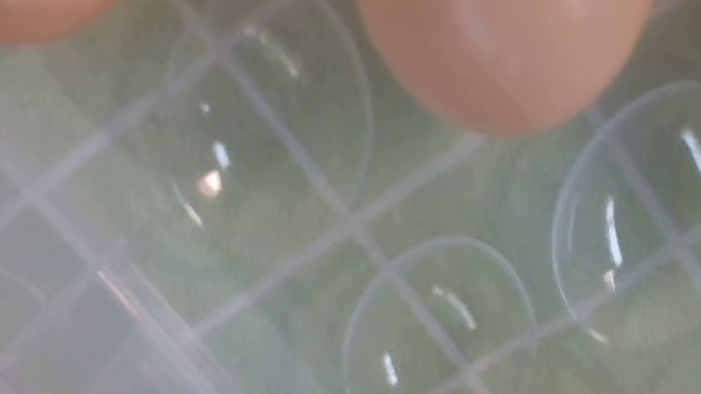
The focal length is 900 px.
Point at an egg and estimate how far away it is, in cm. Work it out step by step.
Location: (505, 37)
Opposite edges: (373, 40), (636, 40)
Size in the image = 636 - 373 = 263 px
True size ≈ 3.7 cm
Depth = focal length × true size / size in the image = 900 × 3.7 / 263 = 12.7 cm
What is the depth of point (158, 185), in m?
0.176
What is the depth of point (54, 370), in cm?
19.2
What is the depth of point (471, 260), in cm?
17.8
